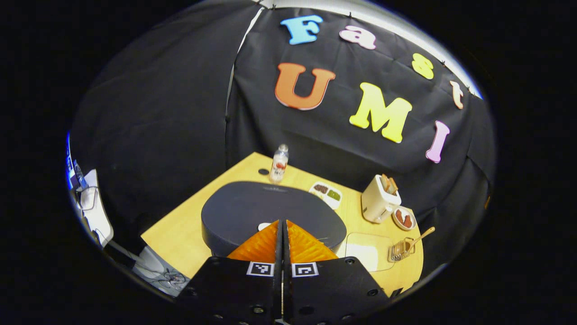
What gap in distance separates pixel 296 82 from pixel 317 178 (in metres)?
0.59

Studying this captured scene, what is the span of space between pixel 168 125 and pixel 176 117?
0.193 feet

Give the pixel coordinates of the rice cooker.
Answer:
[270, 212]

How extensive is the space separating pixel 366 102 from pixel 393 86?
0.685 feet

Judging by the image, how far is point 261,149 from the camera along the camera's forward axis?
34.16 inches

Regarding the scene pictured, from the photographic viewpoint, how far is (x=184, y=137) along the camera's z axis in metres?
0.62

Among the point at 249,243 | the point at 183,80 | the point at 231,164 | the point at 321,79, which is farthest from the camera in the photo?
the point at 231,164

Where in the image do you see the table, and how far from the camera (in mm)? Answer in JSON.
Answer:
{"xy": [180, 234], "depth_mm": 275}

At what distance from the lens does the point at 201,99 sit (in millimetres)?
585

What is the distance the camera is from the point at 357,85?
57.5cm

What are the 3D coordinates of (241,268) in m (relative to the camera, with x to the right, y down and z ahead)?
(-0.025, 0.065, 0.055)

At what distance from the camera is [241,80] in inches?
26.27

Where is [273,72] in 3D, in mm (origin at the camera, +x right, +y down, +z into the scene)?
(-74, -568, 646)

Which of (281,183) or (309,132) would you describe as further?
(309,132)

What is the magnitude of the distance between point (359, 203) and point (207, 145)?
90.9cm

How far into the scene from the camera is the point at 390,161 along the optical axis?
2.189 ft

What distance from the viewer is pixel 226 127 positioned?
2.718 ft

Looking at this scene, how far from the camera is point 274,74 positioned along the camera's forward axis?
65.3 centimetres

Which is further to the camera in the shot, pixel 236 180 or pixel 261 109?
pixel 261 109
